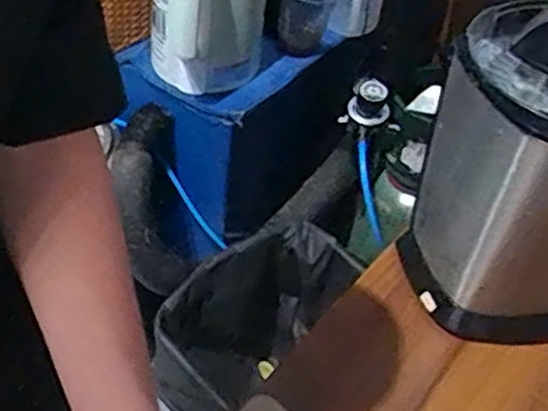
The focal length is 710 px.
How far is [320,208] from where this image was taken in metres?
1.187

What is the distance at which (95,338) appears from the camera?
0.368 metres

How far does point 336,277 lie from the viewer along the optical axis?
1.142 m

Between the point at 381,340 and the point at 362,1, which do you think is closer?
the point at 381,340

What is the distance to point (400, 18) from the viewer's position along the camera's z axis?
106.9 cm

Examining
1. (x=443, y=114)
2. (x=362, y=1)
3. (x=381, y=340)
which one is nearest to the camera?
(x=443, y=114)

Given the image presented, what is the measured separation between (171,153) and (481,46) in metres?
0.609

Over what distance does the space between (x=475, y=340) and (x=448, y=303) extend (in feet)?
0.109

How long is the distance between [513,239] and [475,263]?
39 millimetres

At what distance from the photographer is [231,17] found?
0.922 m

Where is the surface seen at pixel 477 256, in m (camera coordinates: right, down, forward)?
(0.142, 0.034, 0.543)

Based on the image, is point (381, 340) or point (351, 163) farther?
point (351, 163)

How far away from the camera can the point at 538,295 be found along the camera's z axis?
557 mm

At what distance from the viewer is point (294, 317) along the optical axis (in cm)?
121.9

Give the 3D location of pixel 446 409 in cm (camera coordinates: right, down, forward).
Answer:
(11.9, 14.4, 55.1)

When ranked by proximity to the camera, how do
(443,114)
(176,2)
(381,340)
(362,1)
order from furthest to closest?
(362,1) → (176,2) → (381,340) → (443,114)

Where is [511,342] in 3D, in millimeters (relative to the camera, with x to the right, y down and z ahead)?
(178, 103, 593)

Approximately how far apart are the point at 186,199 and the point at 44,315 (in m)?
0.733

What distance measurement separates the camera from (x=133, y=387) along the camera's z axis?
0.369 metres

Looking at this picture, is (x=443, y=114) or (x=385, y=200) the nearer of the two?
(x=443, y=114)

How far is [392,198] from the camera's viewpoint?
1051mm

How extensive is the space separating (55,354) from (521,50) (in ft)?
1.180

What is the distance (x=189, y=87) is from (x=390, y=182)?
1.042ft
